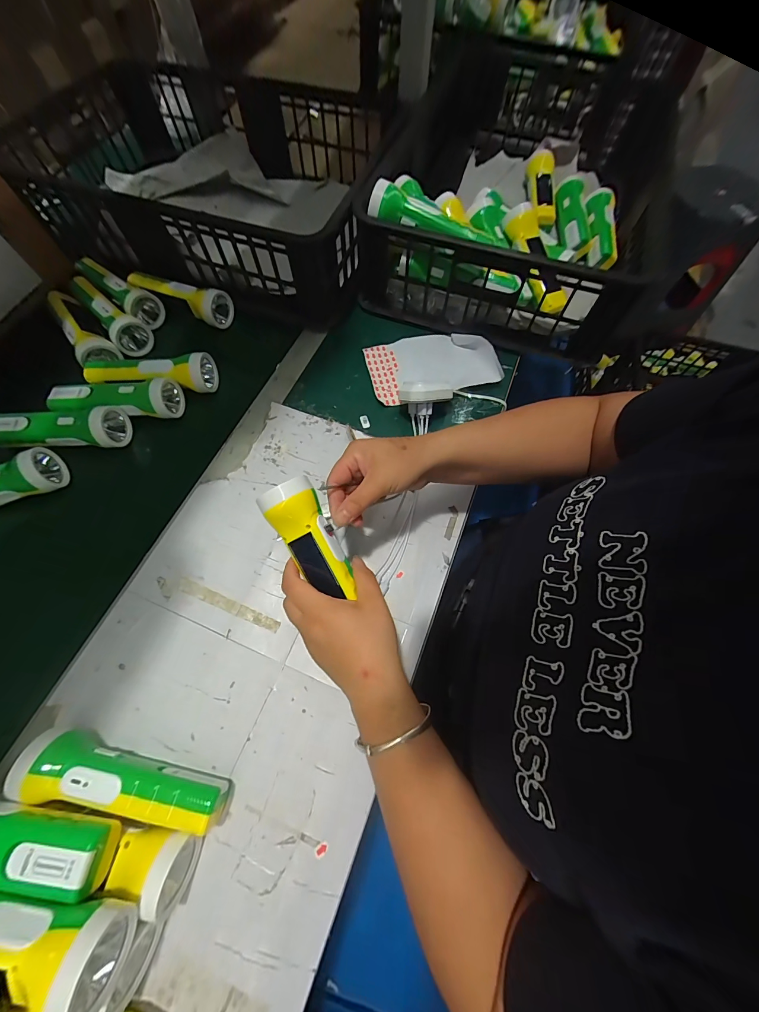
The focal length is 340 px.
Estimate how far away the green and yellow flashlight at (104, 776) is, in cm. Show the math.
Endpoints: (15, 760), (230, 800)
Physical span ≈ 19.1 cm
Span in pixels = sqrt((230 - 15)^2 + (800 - 760)^2) = 219 px
Depth = focal length * physical span / span in pixels = 340 * 19.1 / 219 = 29.7 cm
